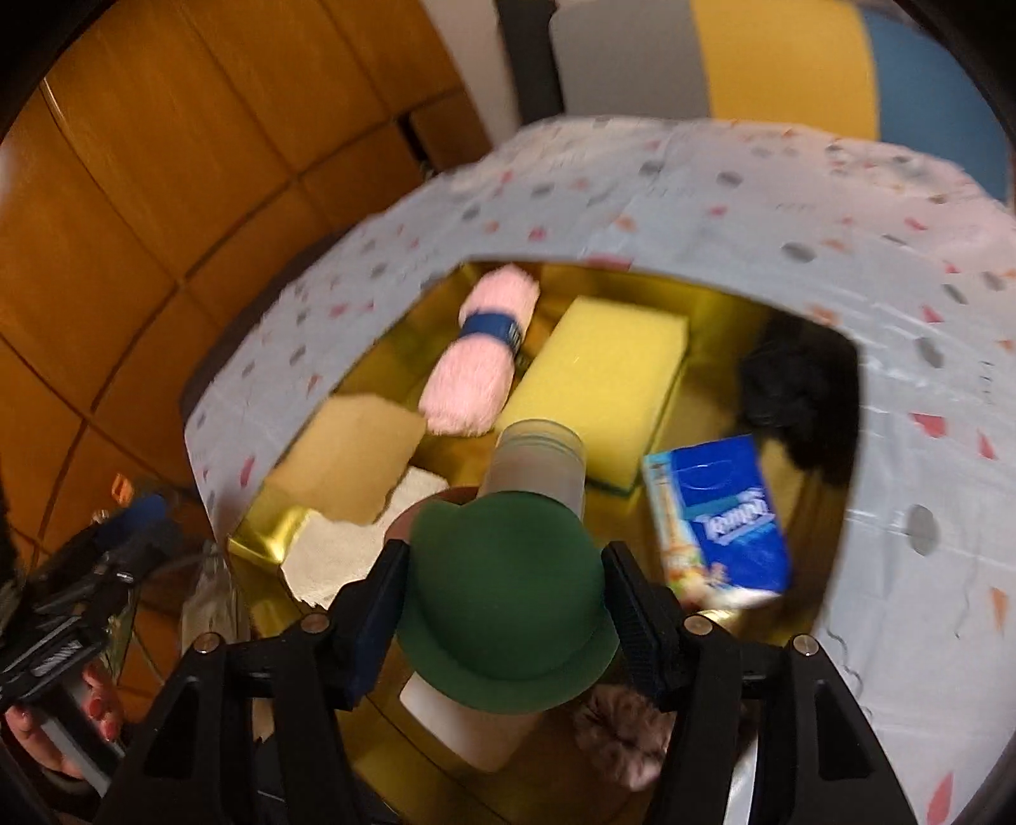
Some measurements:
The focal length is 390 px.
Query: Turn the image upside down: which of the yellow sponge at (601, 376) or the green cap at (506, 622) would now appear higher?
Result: the green cap
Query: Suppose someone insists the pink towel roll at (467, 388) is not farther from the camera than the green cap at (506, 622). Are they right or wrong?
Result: wrong
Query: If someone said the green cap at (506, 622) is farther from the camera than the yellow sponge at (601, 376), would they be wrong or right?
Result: wrong
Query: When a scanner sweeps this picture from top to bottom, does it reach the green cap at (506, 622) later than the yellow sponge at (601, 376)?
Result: yes
